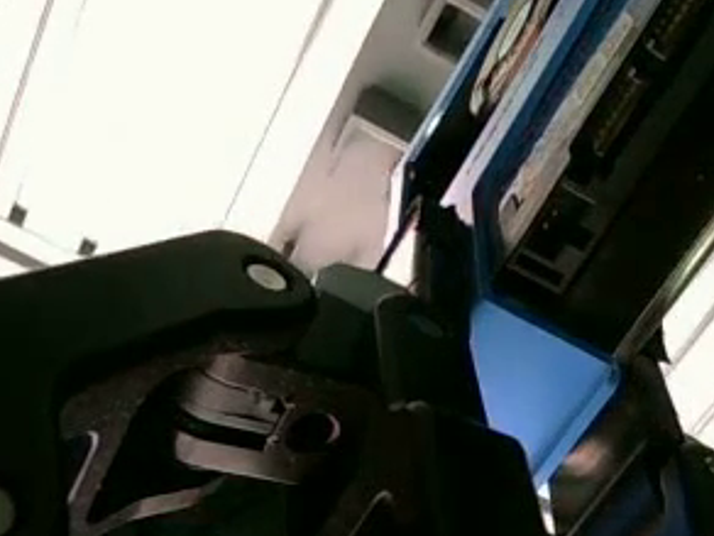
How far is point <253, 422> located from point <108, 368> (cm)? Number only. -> 2.4
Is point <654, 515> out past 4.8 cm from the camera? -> Yes
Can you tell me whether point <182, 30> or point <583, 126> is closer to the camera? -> point <583, 126>
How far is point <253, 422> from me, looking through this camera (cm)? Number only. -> 10.8
